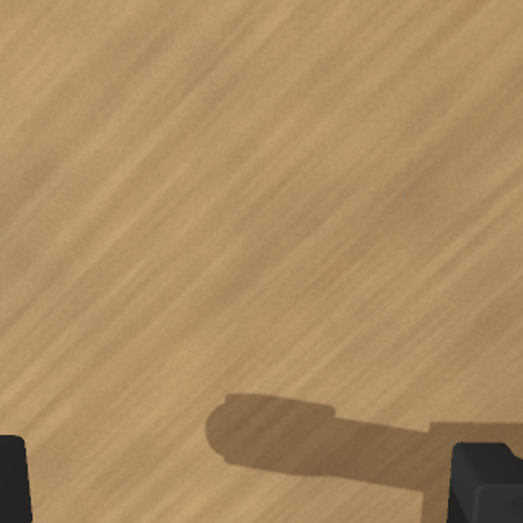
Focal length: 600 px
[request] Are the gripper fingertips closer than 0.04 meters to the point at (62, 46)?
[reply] no
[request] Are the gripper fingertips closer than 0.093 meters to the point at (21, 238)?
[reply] yes
